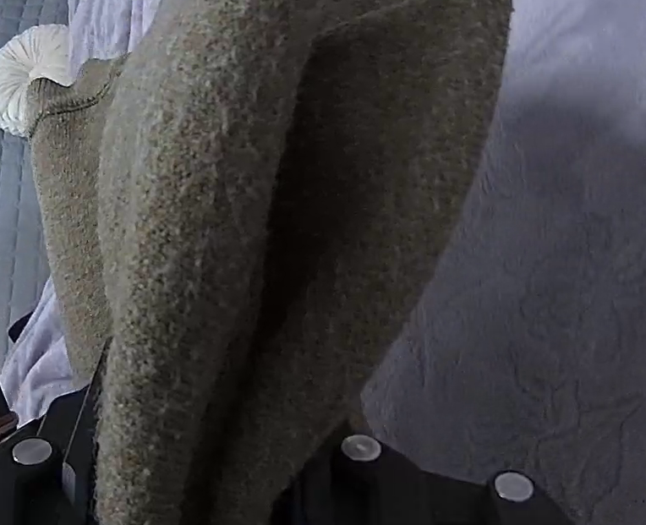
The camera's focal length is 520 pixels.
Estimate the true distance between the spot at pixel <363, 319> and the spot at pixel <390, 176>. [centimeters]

2.1 cm

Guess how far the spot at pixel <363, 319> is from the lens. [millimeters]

77 mm

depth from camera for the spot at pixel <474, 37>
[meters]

0.074 m

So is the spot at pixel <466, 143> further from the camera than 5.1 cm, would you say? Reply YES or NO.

YES

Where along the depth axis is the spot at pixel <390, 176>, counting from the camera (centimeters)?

7.7 cm

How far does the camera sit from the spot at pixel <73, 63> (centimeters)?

116.7 cm

